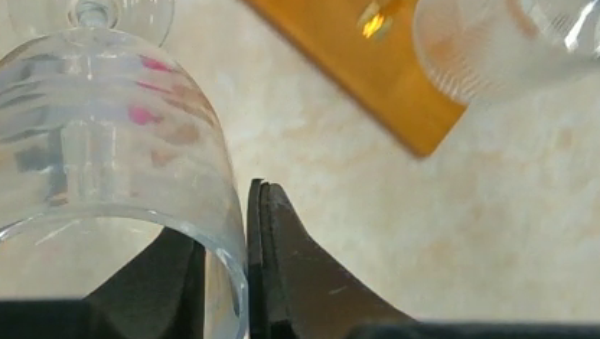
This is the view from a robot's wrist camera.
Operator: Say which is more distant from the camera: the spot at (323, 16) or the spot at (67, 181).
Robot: spot at (323, 16)
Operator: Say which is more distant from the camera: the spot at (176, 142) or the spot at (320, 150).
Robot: spot at (320, 150)
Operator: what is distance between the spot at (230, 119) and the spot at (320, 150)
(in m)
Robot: 0.080
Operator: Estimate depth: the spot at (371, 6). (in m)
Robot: 0.525
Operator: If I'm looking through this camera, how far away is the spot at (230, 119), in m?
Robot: 0.503
